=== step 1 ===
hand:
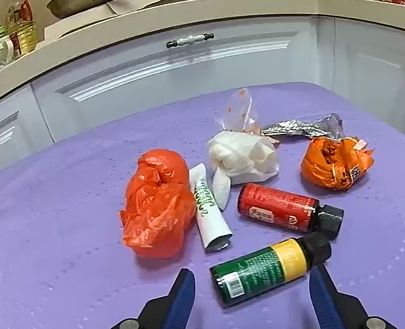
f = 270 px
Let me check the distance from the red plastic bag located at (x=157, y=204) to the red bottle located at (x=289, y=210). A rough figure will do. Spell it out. eight centimetres
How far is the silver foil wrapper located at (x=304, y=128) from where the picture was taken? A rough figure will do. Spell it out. twenty-five centimetres
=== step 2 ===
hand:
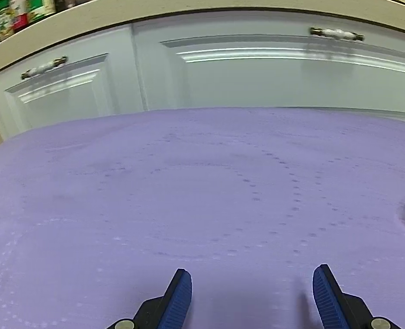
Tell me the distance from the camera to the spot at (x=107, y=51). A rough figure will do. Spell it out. forty-seven centimetres
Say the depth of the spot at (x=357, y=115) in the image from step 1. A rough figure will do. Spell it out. thirty centimetres
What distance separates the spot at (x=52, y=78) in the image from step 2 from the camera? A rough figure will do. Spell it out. forty-nine centimetres
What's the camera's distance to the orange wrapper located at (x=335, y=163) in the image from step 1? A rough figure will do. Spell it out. eighteen centimetres
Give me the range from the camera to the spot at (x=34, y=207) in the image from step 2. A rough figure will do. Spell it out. twenty-one centimetres
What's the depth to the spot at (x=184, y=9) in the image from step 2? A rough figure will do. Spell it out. forty-two centimetres
